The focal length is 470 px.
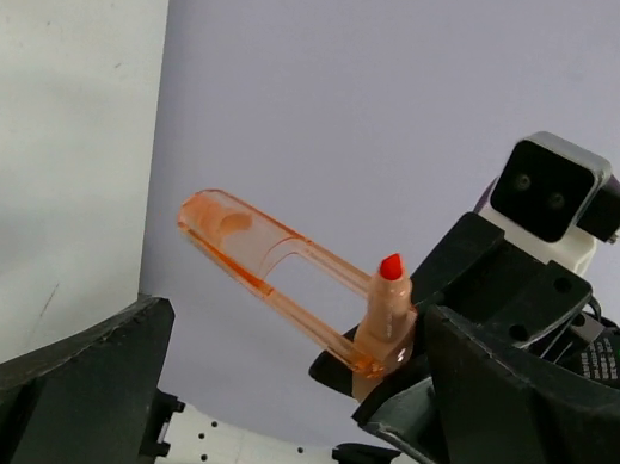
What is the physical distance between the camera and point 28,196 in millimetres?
440

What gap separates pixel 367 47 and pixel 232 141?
0.245m

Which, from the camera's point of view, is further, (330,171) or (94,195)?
(330,171)

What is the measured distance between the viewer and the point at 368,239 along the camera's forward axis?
74.0cm

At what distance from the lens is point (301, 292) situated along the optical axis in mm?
766

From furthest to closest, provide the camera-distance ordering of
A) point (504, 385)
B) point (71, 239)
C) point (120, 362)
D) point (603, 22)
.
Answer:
point (603, 22), point (71, 239), point (120, 362), point (504, 385)

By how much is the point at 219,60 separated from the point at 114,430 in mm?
690

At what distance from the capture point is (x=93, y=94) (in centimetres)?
52.3

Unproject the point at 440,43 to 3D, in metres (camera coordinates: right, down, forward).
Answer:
(0.187, -0.271, 0.685)

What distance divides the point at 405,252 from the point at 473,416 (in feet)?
2.118

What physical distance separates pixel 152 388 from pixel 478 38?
2.278 feet

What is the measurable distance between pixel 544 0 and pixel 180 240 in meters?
0.642

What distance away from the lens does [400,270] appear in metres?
0.118

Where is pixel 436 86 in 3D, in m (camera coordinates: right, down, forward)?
(0.185, -0.212, 0.695)

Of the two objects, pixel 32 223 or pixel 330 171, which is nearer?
pixel 32 223

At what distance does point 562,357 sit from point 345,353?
0.162 metres

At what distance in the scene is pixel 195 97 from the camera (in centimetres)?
73.2

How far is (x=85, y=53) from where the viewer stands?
496mm

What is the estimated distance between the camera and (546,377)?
0.084 meters

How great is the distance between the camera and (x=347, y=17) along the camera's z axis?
27.29 inches

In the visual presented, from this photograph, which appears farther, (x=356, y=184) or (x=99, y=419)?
(x=356, y=184)

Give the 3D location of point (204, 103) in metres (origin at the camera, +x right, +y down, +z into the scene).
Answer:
(-0.161, -0.197, 0.732)

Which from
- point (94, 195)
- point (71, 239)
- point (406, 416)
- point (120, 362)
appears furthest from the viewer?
point (94, 195)
